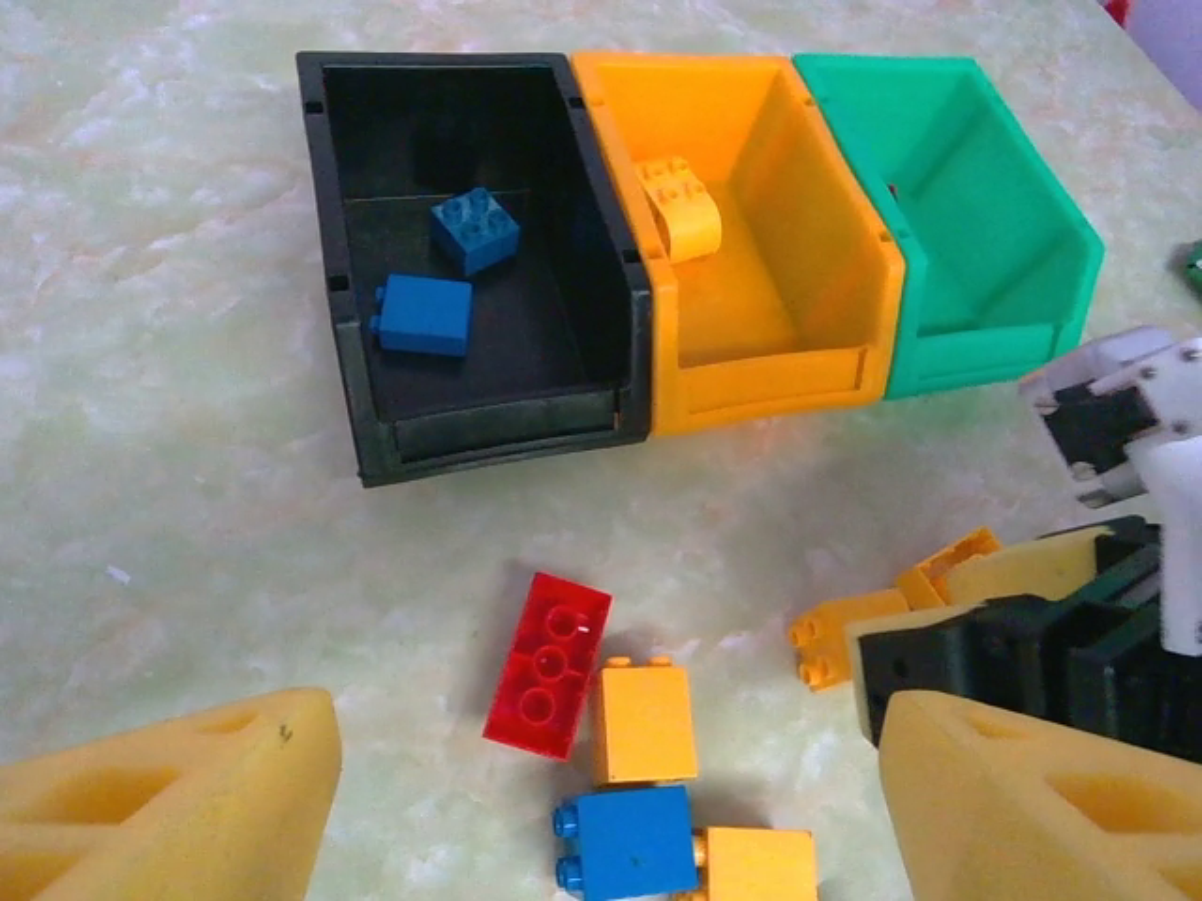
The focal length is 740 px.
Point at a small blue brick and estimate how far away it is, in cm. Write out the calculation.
Position in the image: (423, 318)
Edge pixels: (381, 311), (469, 319)
Span in pixels = √((469 − 381)² + (319 − 311)²) = 88 px
Physical span ≈ 3.9 cm
Distance from the camera = focal length × physical span ÷ span in pixels = 740 × 3.9 ÷ 88 = 32.8 cm
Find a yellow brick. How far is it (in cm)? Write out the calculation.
Position in the image: (645, 742)
Edge pixels: (643, 666), (646, 780)
Span in pixels = √((646 − 643)² + (780 − 666)²) = 114 px
Physical span ≈ 3.9 cm
Distance from the camera = focal length × physical span ÷ span in pixels = 740 × 3.9 ÷ 114 = 25.3 cm
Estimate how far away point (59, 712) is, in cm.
25.3
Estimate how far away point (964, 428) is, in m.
0.40
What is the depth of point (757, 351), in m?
0.39
